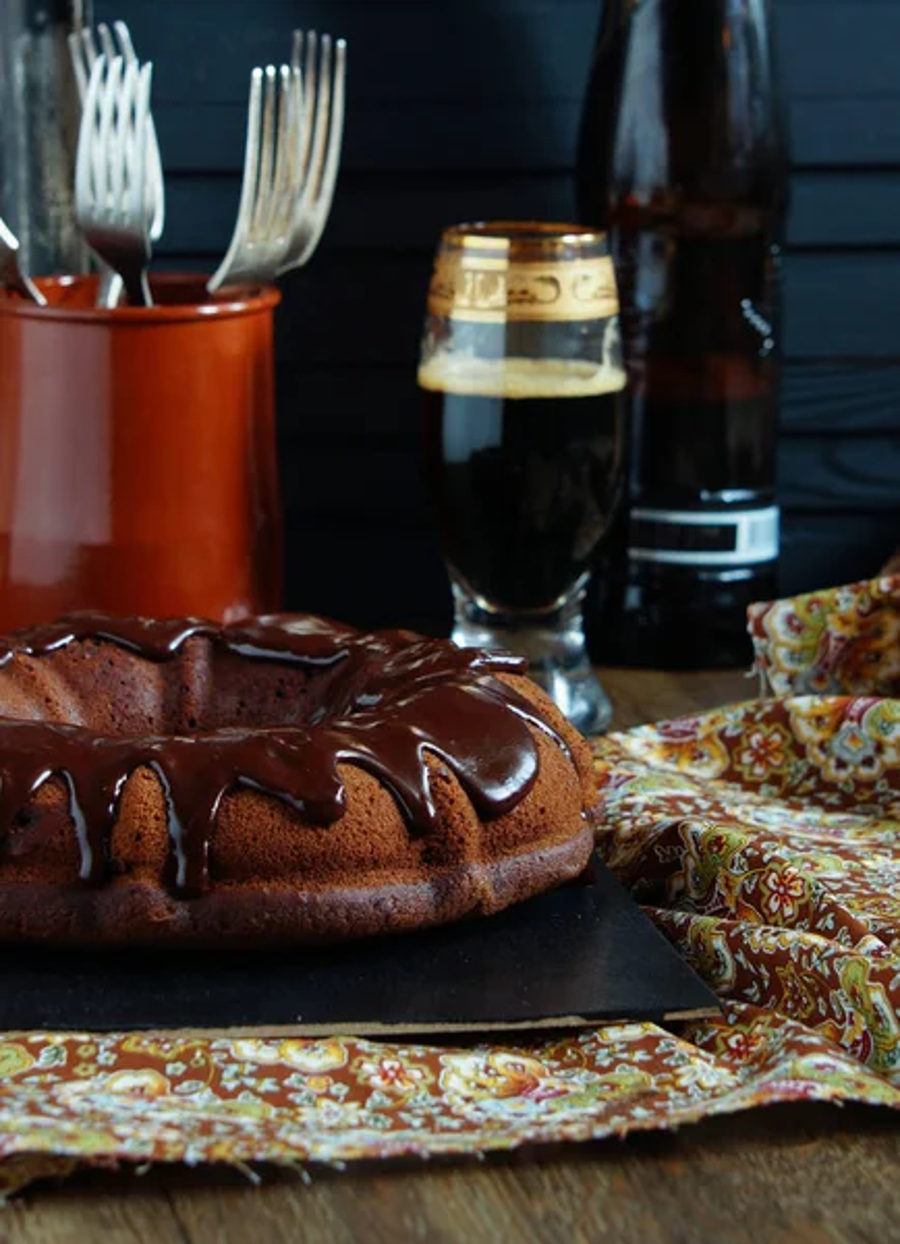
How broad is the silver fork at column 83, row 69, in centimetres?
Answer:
2.6 centimetres
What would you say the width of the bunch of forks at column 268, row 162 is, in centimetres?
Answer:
11.7 centimetres
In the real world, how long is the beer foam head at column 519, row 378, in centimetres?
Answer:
6.8 centimetres
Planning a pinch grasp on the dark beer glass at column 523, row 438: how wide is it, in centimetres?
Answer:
6.7 centimetres
